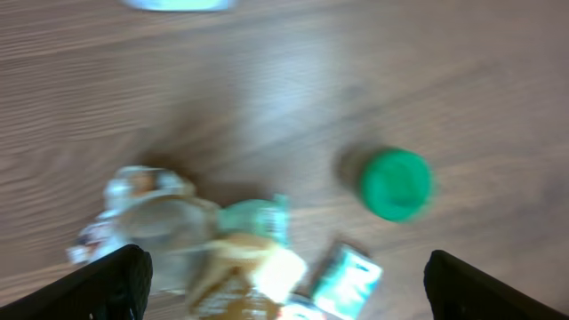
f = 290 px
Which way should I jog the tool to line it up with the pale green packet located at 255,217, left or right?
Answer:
Left
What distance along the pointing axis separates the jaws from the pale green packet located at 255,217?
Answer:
18.1 cm
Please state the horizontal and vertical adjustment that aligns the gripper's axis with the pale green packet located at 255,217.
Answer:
Left by 3.2 cm; down by 11.8 cm
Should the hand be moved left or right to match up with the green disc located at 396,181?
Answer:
Right
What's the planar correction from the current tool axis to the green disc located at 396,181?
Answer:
Right by 9.8 cm; down by 5.6 cm
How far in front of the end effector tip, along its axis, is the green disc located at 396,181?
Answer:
15.0 cm
